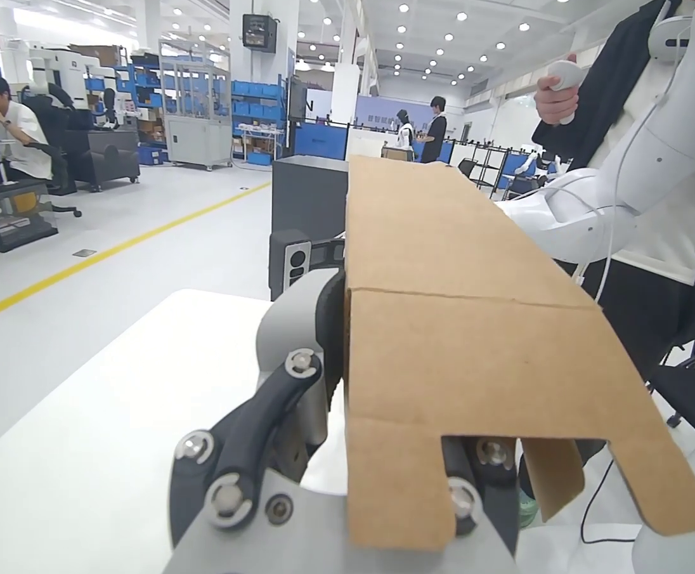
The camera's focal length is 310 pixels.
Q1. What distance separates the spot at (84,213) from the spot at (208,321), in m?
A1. They're about 3.3 metres apart.

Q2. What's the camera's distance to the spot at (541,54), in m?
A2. Roughly 6.0 metres.

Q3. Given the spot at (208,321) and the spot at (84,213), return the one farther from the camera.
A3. I think the spot at (84,213).

